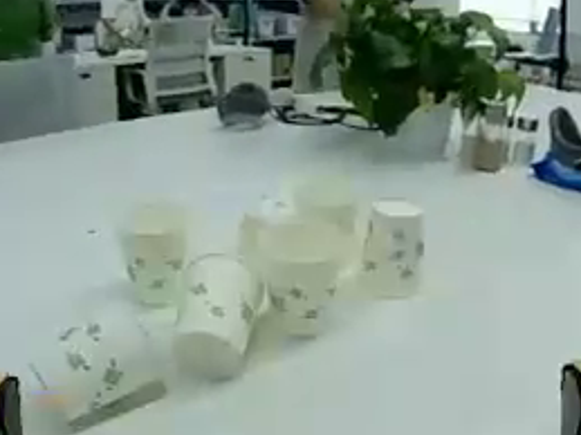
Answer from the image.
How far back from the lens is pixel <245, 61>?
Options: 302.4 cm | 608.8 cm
302.4 cm
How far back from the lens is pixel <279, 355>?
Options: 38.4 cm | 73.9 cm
38.4 cm
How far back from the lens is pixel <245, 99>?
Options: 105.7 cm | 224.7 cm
105.7 cm
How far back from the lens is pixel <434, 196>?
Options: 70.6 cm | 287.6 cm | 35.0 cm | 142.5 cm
70.6 cm
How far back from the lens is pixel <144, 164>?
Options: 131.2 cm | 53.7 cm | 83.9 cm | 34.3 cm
83.9 cm
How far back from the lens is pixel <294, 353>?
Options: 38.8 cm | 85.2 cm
38.8 cm
